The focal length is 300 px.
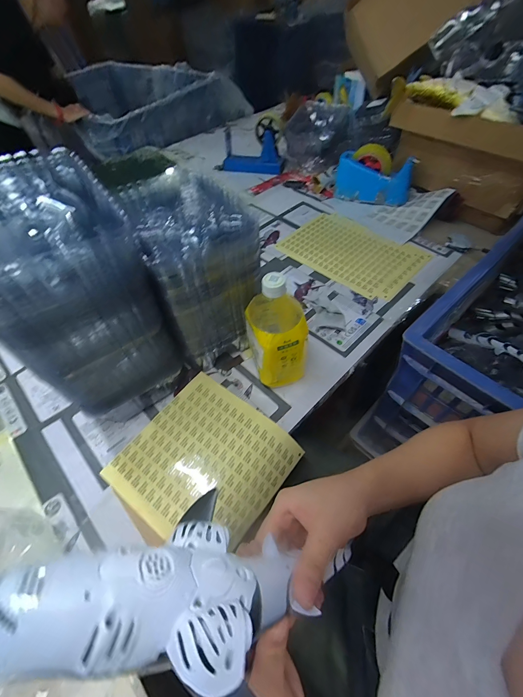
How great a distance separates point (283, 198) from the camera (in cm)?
87.0

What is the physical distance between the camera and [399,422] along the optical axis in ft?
2.05

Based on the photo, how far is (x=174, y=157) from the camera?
3.537ft

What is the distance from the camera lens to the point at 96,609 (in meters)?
0.15

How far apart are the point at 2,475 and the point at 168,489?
0.818ft

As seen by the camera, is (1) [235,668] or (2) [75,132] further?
(2) [75,132]

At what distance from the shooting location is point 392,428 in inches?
25.76

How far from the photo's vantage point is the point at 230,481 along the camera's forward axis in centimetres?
41.9

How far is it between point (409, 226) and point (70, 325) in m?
0.80

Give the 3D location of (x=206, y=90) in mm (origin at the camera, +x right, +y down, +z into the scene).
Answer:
(-222, -1033, 1186)

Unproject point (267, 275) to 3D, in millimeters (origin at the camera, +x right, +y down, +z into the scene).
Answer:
(8, -93, 380)

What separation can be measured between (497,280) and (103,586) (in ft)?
2.70

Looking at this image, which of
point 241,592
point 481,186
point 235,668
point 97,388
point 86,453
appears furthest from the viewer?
point 481,186

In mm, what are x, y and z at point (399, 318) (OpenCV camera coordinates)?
(279, -60, 599)

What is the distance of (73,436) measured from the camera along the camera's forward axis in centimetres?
46.8

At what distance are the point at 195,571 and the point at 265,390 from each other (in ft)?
1.11

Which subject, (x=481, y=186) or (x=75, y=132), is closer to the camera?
(x=481, y=186)

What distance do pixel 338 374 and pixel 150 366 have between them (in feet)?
1.03

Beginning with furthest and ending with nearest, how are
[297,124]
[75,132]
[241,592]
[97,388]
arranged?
[75,132] > [297,124] > [97,388] > [241,592]

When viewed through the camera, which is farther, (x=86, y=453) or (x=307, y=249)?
(x=307, y=249)

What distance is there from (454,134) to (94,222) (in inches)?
31.51

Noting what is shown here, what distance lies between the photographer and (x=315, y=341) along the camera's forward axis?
570mm

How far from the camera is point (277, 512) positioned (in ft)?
0.89
